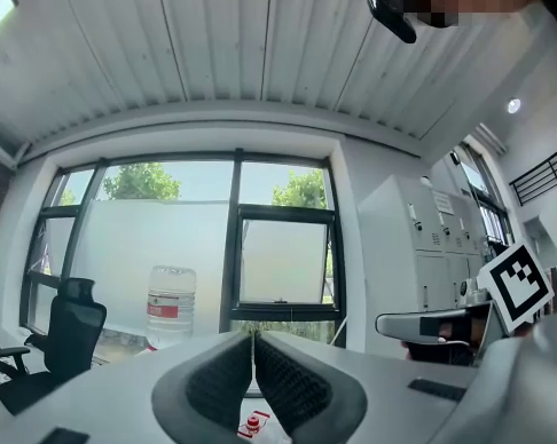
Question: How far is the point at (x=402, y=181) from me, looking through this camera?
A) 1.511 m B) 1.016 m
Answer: B)

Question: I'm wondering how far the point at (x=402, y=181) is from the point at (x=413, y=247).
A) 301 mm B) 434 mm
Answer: B)

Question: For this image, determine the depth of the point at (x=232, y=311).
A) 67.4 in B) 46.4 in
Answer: B)

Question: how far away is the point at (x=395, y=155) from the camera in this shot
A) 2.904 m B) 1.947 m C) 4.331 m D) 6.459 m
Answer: B)

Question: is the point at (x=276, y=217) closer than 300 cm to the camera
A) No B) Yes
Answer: B)

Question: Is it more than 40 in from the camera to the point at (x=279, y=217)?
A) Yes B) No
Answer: A)

